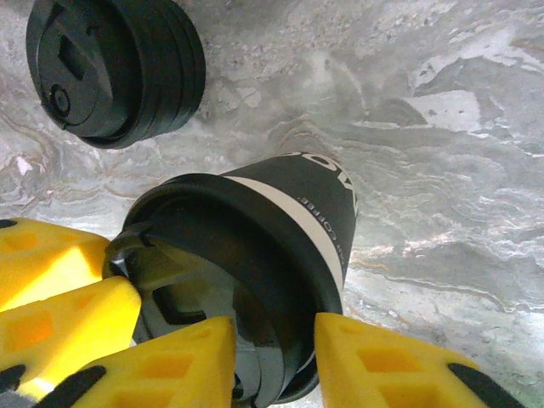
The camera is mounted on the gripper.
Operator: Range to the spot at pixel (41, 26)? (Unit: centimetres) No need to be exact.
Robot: I'd say 17 centimetres.
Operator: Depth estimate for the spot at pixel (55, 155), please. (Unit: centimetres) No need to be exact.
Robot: Its depth is about 30 centimetres.
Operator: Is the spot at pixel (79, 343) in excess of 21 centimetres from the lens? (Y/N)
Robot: N.
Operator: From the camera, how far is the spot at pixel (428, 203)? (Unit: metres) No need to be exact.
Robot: It's 0.18 metres away.
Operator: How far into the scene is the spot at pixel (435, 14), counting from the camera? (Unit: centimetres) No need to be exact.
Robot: Roughly 15 centimetres.
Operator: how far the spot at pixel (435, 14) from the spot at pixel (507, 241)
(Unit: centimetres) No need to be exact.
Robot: That's roughly 12 centimetres.
